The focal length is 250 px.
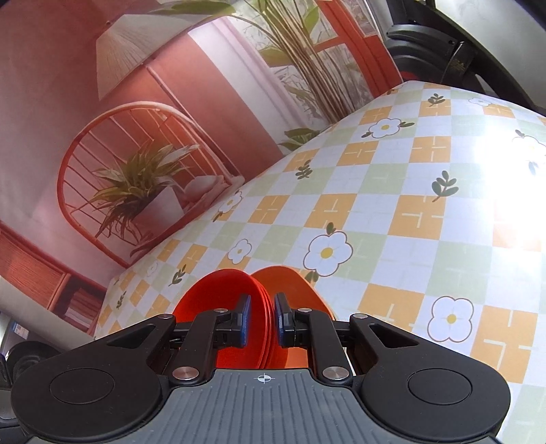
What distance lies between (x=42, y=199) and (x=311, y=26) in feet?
2.48

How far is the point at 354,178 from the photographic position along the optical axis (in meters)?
0.32

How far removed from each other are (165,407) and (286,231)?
30.0 centimetres

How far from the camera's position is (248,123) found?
0.54 metres

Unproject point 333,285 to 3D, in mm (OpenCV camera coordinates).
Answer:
(72, 46, 244)

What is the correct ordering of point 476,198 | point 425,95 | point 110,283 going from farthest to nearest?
point 110,283 > point 425,95 > point 476,198

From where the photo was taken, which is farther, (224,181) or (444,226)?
(224,181)

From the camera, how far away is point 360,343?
7.6 centimetres

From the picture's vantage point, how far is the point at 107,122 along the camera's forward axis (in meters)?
0.43

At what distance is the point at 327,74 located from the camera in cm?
49.4

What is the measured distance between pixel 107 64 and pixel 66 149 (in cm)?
20.7

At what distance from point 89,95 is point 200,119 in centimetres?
26.1

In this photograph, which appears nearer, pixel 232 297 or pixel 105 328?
pixel 232 297

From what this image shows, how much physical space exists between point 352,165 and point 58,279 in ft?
2.71

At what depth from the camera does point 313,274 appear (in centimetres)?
26.8

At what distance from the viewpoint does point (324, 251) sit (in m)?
0.28

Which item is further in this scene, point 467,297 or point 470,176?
point 470,176

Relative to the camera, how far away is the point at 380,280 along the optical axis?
0.21 meters

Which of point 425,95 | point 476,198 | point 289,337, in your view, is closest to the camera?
point 289,337

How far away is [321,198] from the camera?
1.088ft

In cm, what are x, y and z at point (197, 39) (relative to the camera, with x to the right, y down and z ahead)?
(-12.9, -40.6, 39.3)

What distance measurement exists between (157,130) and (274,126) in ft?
0.88

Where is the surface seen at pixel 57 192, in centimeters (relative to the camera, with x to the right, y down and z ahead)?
(-49.0, -11.1, 46.5)
